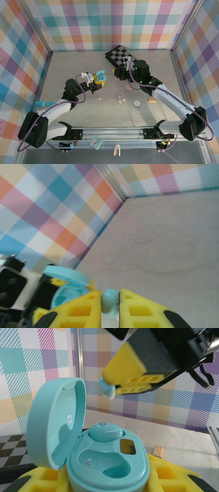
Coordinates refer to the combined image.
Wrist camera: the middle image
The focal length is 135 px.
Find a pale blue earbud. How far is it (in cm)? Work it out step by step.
Location: (110, 301)
Opposite edges: (110, 288), (110, 317)
Size in pixels = 317 - 288 = 29 px
Physical size ~ 1.9 cm
Depth = focal length * physical size / size in pixels = 135 * 1.9 / 29 = 8.8 cm
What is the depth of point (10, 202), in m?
0.540
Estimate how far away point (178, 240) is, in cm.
42.7
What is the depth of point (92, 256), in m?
0.678
